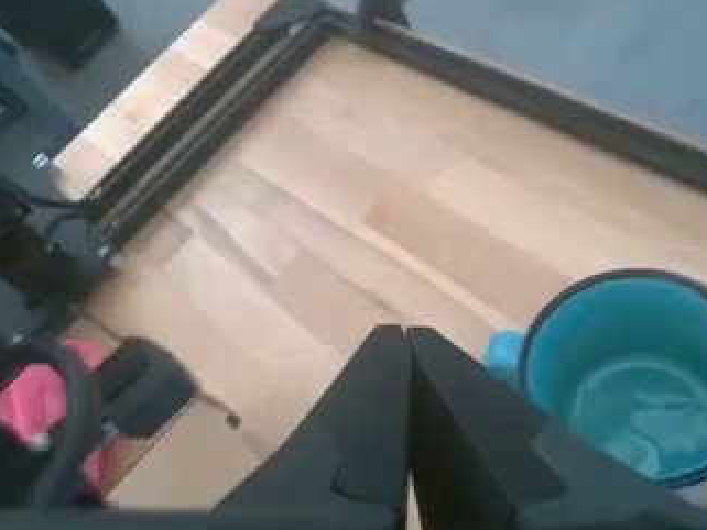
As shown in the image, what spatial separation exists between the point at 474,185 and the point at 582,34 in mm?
1352

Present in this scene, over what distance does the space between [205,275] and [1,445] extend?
1.313ft

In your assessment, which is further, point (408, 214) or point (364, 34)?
point (364, 34)

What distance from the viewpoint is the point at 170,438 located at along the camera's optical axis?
1.601 feet

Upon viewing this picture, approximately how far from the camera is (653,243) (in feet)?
1.573

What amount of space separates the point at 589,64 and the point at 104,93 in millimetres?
1583

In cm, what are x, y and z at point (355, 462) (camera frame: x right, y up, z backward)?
(0.0, -1.8, -6.5)

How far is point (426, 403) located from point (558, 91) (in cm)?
52.1

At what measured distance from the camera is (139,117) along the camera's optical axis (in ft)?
2.523

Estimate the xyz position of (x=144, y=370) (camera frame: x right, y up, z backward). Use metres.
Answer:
(-0.080, -0.040, -0.272)

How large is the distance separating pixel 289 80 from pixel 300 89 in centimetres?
2.3

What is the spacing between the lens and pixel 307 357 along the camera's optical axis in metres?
0.536

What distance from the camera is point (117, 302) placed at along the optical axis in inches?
25.27

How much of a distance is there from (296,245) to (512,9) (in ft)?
4.922

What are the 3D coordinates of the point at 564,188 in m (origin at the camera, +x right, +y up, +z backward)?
(0.155, 0.057, -0.527)

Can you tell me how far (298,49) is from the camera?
2.328 ft

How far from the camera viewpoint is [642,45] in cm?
164.0

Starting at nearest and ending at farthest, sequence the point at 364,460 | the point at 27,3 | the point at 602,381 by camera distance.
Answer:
1. the point at 364,460
2. the point at 602,381
3. the point at 27,3

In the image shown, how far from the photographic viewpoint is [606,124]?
20.75 inches

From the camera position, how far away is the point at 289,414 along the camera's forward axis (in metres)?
0.516

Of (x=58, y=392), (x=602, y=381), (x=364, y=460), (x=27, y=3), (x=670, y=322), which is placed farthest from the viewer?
(x=27, y=3)

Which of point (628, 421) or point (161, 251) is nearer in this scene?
point (628, 421)

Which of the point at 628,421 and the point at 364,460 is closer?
the point at 364,460
